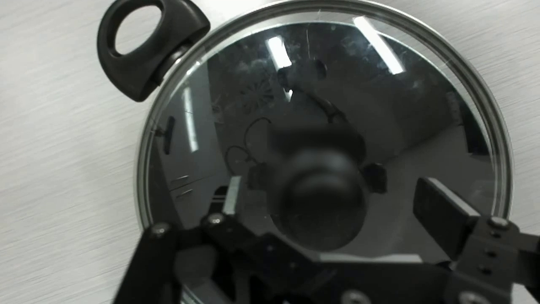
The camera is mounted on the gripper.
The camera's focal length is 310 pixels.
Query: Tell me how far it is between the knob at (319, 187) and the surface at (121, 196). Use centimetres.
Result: 25.8 centimetres.
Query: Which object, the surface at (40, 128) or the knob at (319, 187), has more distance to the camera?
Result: The surface at (40, 128).
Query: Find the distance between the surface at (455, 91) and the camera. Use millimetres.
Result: 199 millimetres.
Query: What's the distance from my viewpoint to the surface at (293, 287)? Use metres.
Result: 0.079 metres.
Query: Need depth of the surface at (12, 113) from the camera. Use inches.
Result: 13.4 inches.
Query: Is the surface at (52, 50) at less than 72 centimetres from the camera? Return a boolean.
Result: True
